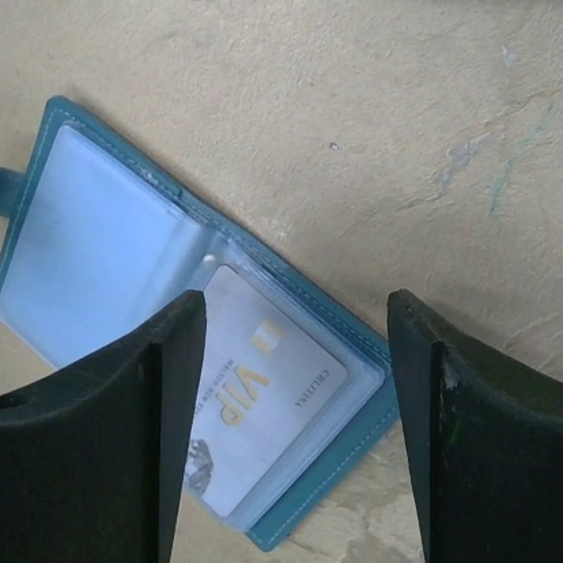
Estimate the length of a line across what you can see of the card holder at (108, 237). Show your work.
Actual span ≈ 15.8 cm
Opposite edges: (21, 174), (347, 471)
Apparent span = √((347 − 21)² + (471 − 174)²) = 441 px
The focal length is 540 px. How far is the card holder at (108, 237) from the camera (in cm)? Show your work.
Distance = focal length × actual span / apparent span = 540 × 15.8 / 441 = 19.3 cm
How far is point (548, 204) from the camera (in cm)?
14.2
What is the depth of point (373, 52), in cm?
14.8
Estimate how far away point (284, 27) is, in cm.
15.5
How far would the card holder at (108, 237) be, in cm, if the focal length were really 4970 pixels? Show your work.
Distance = focal length × actual span / apparent span = 4970 × 15.8 / 441 = 178.1 cm
